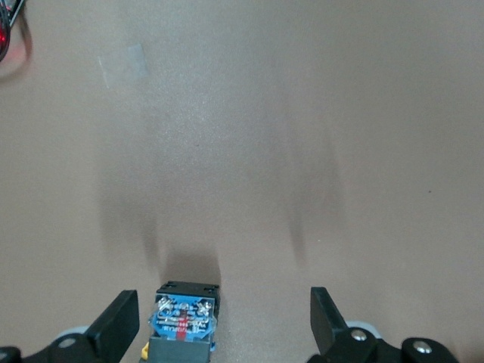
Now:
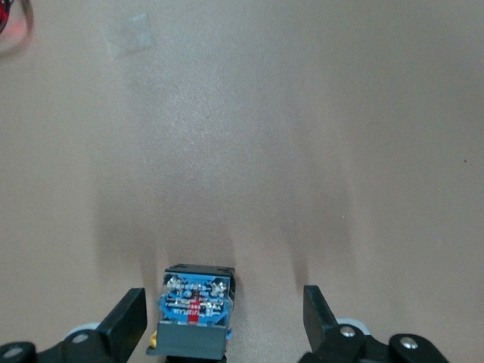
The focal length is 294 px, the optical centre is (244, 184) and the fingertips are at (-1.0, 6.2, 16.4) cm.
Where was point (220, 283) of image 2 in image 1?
[206, 303]
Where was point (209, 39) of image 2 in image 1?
[200, 71]
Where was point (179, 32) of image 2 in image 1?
[172, 63]
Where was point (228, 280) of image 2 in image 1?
[213, 300]
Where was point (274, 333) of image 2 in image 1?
[254, 344]
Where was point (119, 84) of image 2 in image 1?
[115, 111]
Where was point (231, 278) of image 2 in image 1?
[215, 299]
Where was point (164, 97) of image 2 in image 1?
[157, 125]
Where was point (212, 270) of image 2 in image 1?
[199, 290]
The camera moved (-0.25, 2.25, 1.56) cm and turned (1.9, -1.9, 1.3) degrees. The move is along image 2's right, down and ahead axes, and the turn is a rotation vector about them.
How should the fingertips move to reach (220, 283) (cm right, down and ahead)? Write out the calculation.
Match in image 1: (206, 303)
Lens distortion: small
Without the rotation = (206, 303) rotated by (-1.9, 1.9, -1.3) degrees = (218, 315)
Parallax in y = 315 − 283 = 32 px
Pixels from centre = 315 − 184 = 131 px
Depth = (focal length × move down − pixels from centre × move ahead) / parallax = (294 × 2.25 − 131 × 1.56) / 32 = (661.5 − 204.36) / 32 = 457.14 / 32 = 14.3 cm
Right of the camera = (x − centre x) × depth / focal length = (220 − 244) × 14.3 / 294 = -1.2 cm
Down from the camera = (y − centre y) × depth / focal length = (283 − 184) × 14.3 / 294 = 4.8 cm
From the fingertips = (right, down, depth) − fingertips = (-1.2, 4.8, 14.3) − (-1.0, 6.2, 16.4) = (-0.2, -1.4, -2.1) cm
Would the fingertips close on that exact spot? maybe
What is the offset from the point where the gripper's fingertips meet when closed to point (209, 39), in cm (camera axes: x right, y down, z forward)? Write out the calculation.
Match in image 1: (200, 71)
Lens distortion: small
Without the rotation = (200, 71) rotated by (-1.9, 1.9, -1.3) degrees = (208, 83)
Parallax in y = 83 − 39 = 44 px
Pixels from centre = 83 − 184 = -101 px
Depth = (focal length × move down − pixels from centre × move ahead) / parallax = (294 × 2.25 − (-101) × 1.56) / 44 = (661.5 − (-157.56)) / 44 = 819.06 / 44 = 18.6 cm
Right of the camera ≈ -2.3 cm
Down from the camera ≈ -9.3 cm
From the fingertips = (right, down, depth) − fingertips = (-2.3, -9.3, 18.6) − (-1.0, 6.2, 16.4) = (-1.3, -15.5, 2.2) cm
Would the fingertips close on that exact spot? no
